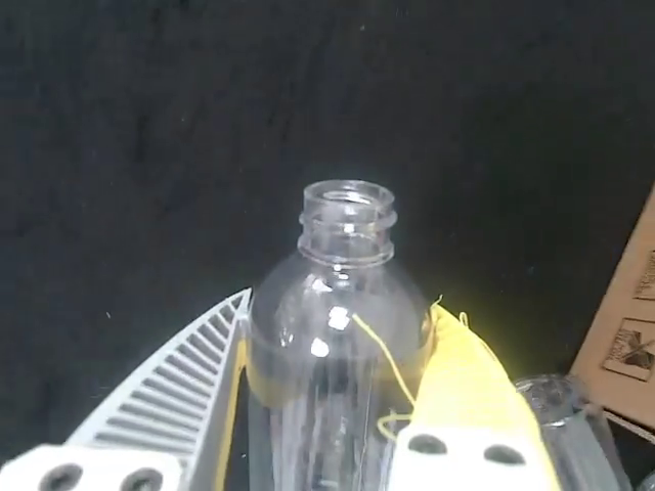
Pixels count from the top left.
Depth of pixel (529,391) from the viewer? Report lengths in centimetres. 18.4 cm
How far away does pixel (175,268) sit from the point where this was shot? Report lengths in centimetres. 18.9 cm
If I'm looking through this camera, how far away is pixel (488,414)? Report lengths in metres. 0.088 m
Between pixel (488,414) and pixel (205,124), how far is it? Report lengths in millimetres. 155 mm
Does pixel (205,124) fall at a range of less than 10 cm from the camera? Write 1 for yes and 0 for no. 0
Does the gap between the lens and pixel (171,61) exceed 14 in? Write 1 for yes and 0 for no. 0
